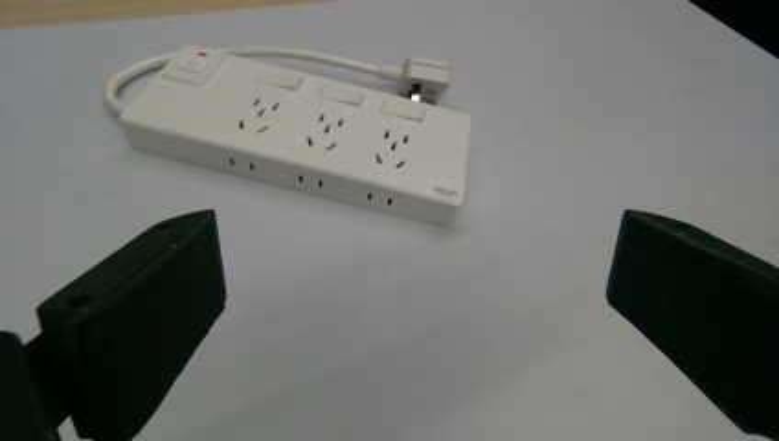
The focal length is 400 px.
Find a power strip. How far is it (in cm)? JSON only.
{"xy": [285, 127], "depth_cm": 24.9}
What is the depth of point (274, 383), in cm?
18.7
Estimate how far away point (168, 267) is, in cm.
7.1
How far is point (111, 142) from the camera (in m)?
0.253
